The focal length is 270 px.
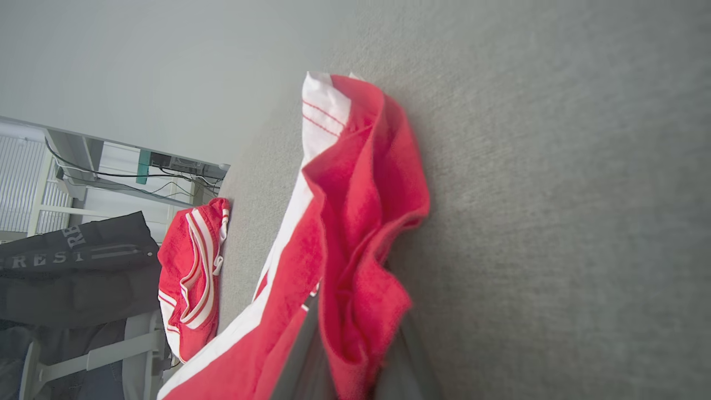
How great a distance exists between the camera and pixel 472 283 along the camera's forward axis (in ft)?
0.234

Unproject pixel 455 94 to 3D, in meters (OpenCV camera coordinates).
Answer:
(0.031, -0.041, 0.086)

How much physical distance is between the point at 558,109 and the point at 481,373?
0.065 meters

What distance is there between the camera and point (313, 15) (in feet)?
1.480

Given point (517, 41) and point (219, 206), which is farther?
point (219, 206)

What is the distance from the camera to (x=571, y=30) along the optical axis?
62mm

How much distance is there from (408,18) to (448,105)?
5.7 cm

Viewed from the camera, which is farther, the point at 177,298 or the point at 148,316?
the point at 148,316

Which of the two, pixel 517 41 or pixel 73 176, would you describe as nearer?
pixel 517 41

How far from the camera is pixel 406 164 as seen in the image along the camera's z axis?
9.1cm

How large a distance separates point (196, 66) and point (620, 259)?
0.709m

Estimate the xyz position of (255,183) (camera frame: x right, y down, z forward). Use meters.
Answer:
(-0.096, -0.037, 0.261)

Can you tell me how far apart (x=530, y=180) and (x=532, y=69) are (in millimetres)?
29

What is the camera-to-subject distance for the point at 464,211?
0.076 meters

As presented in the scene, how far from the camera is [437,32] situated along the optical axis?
0.322ft

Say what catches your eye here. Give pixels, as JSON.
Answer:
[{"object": "garment", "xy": [356, 223]}]

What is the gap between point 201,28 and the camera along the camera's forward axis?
46.5cm

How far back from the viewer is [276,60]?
54.5 cm
